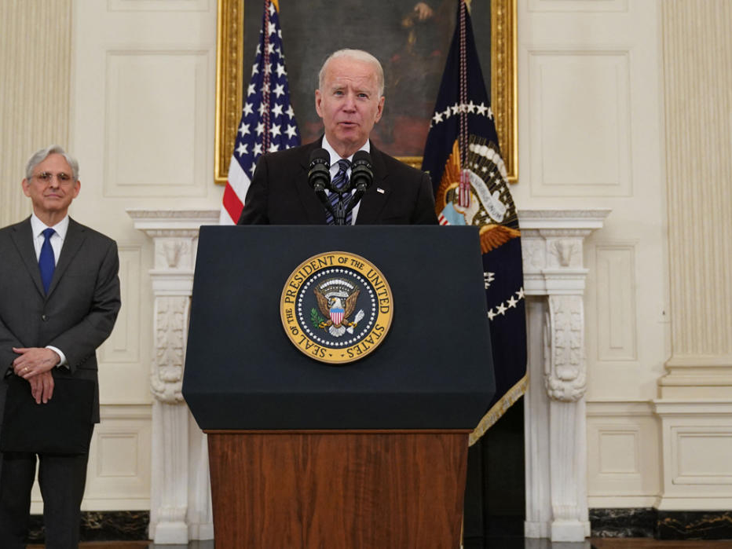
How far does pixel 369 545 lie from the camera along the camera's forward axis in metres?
1.68

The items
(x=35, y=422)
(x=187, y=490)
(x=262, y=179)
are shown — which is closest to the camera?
(x=262, y=179)

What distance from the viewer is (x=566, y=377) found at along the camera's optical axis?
18.9ft

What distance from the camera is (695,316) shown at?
6019 mm

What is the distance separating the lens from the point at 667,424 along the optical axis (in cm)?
585

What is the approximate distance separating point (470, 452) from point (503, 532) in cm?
55

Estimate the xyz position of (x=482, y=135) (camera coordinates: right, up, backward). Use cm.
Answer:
(76, 91, -592)

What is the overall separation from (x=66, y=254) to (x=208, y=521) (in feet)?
9.77

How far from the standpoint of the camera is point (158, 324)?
18.8ft

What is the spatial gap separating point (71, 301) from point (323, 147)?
4.12ft

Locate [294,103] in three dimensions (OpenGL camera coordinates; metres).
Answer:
(-0.48, 1.16, -6.14)

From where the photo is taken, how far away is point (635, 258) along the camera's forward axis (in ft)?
20.0

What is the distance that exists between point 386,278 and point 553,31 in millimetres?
4925

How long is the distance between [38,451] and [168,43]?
12.6 ft

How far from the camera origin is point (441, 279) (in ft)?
5.88

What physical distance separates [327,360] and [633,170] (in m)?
4.91

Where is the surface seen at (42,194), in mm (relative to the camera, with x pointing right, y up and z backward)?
(-1171, 290, -3263)

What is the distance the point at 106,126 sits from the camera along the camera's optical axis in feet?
20.0

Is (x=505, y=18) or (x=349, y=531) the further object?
(x=505, y=18)

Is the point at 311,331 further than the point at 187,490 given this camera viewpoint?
No

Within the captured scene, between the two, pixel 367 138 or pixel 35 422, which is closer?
pixel 367 138

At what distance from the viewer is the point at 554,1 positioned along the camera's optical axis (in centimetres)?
628

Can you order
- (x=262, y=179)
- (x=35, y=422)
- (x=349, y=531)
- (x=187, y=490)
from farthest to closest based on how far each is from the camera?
(x=187, y=490)
(x=35, y=422)
(x=262, y=179)
(x=349, y=531)
